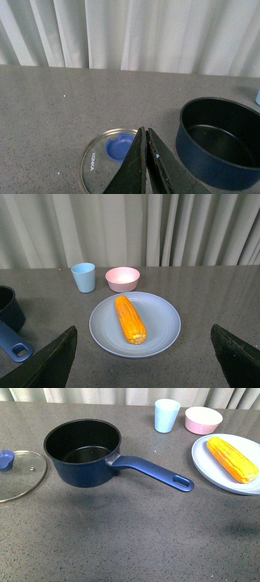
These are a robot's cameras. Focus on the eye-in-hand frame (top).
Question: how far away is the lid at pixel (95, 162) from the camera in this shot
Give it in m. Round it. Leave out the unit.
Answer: 0.31

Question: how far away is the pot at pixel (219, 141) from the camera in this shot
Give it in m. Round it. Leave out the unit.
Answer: 0.36

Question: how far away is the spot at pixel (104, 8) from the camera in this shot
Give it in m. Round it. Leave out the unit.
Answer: 0.52

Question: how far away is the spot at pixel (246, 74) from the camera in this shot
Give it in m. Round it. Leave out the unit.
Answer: 0.65

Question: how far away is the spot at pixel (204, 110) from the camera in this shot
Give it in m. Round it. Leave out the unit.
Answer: 0.37

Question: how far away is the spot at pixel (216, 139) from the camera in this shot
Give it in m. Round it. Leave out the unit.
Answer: 0.37

